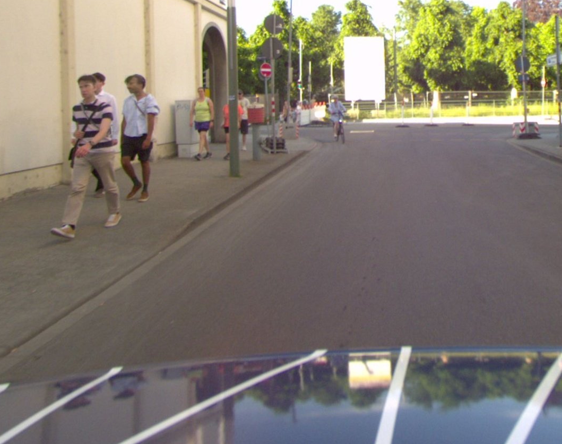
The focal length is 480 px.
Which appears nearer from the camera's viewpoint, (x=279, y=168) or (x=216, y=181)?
(x=216, y=181)

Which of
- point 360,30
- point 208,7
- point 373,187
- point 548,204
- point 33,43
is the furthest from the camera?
point 360,30

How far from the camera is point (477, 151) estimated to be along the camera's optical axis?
545 inches

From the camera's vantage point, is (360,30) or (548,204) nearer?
(548,204)

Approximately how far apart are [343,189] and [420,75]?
40383 millimetres

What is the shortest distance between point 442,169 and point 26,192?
779 centimetres

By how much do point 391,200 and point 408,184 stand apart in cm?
143

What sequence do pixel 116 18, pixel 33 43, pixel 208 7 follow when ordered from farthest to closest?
1. pixel 208 7
2. pixel 116 18
3. pixel 33 43

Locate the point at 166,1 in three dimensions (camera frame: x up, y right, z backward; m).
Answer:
(5.26, -2.72, -11.89)

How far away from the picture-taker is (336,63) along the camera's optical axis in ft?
128

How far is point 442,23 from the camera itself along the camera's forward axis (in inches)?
1445

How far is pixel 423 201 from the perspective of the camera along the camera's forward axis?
7828 millimetres

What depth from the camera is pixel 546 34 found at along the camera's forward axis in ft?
140

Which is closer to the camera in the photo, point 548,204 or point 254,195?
point 548,204

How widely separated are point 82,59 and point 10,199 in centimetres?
271

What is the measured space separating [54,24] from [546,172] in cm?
999

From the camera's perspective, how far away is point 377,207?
7.54 meters

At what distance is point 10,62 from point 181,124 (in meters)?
4.97

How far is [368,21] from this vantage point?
38850mm

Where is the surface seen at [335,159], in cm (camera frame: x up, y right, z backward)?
(168, 156, -1361)

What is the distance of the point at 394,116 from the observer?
34.1 metres

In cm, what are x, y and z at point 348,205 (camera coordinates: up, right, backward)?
(23, 111, -788)

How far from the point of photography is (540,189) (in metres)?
8.23
